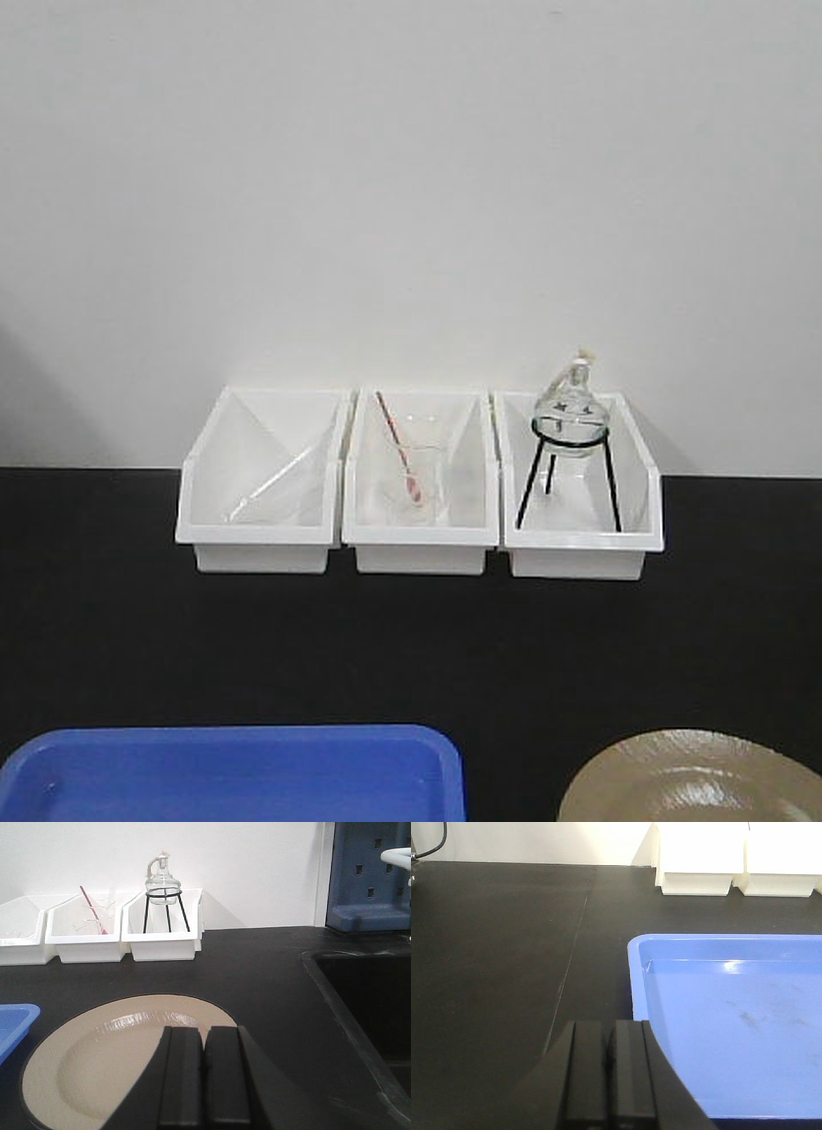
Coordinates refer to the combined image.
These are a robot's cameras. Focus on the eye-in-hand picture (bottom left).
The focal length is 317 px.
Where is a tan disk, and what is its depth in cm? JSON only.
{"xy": [96, 1066], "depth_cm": 34.6}
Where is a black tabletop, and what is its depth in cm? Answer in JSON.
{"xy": [270, 970], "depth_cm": 61.1}
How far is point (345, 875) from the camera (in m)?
0.760
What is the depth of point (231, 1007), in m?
0.495
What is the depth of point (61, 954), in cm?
68.0
